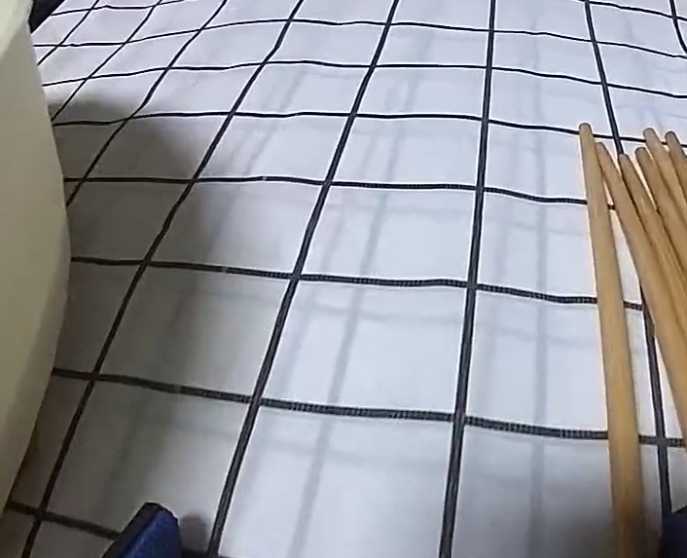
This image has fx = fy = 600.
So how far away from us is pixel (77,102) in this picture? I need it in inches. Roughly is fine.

Roughly 10 inches.

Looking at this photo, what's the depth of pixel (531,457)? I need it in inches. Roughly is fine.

Close to 5 inches.

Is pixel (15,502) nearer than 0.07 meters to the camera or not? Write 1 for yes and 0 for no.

0

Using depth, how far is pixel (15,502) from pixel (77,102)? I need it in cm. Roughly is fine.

Approximately 19 centimeters.

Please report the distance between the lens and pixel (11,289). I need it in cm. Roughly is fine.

Depth: 11 centimeters.

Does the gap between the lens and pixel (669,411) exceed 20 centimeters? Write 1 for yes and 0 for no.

0

